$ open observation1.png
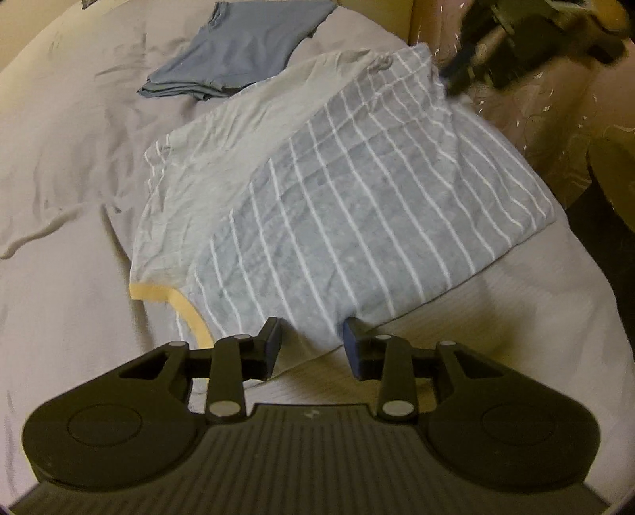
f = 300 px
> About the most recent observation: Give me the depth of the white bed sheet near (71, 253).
9.6 inches from the camera.
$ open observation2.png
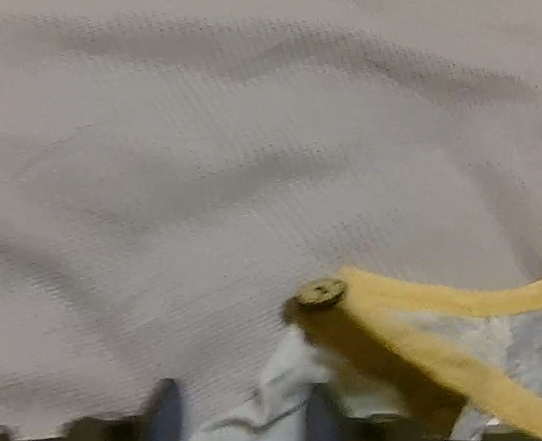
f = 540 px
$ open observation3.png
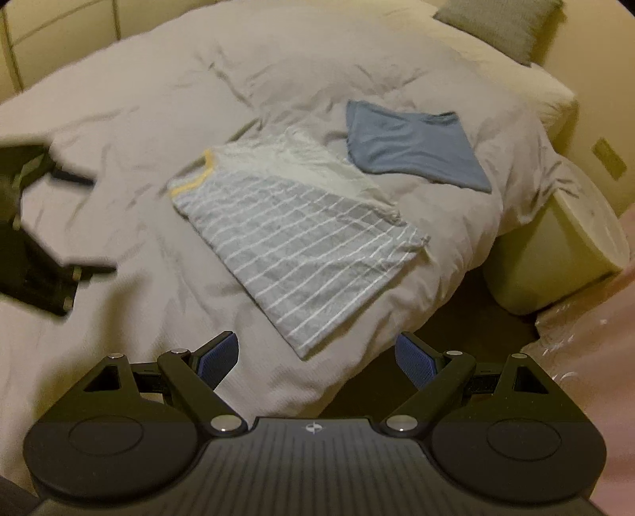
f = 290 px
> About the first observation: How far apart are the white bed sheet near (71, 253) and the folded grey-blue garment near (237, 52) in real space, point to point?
Best guess: 12.3 inches.
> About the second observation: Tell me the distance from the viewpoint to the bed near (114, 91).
The depth is 7.4 inches.
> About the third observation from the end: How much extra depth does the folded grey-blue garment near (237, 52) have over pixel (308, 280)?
Around 5.1 inches, I think.
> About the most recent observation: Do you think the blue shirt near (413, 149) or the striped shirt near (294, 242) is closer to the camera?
The striped shirt is in front.
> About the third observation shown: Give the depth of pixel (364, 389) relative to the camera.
32.6 inches from the camera.
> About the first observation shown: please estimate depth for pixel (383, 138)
The depth is 7.9 inches.
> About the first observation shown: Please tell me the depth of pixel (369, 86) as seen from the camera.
About 9.1 inches.
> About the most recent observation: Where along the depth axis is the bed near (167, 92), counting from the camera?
22.0 inches, roughly.
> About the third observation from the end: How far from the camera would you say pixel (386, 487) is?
1.5 inches.
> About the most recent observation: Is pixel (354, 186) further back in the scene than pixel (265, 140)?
no
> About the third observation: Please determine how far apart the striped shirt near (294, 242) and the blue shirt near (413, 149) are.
Roughly 12.5 inches.
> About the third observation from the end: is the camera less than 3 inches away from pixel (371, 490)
yes
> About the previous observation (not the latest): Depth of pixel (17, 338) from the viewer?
Looks like 5.4 inches.
